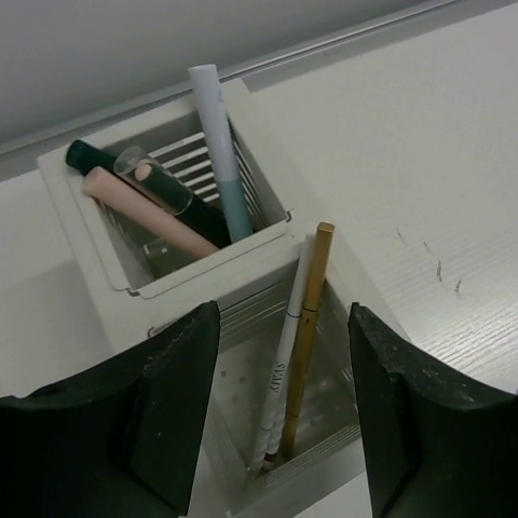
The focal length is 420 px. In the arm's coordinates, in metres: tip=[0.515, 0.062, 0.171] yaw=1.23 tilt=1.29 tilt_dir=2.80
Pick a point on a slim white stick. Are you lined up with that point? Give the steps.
Slim white stick: at (283, 355)
Where the gripper would land if it went straight down: (292, 347)
Offset right in the picture: about -0.004 m
Offset up in the picture: about -0.003 m
Picture right, in the arm's axes = (cos(yaw), sin(yaw)) = (cos(1.23), sin(1.23)) = (0.334, 0.942)
Picture up, in the arm's axes = (-sin(yaw), cos(yaw)) = (-0.942, 0.334)
Move = offset right * picture right + offset up * picture up = -0.004 * (0.334, 0.942) + (-0.003) * (-0.942, 0.334) = (0.001, -0.005) m
New position = tip + move = (0.515, 0.062) + (0.001, -0.005) = (0.516, 0.057) m
Distance to move = sqrt(0.001^2 + (-0.005)^2) = 0.005 m
Lined up (within 0.02 m)? 0.005 < 0.02, so yes
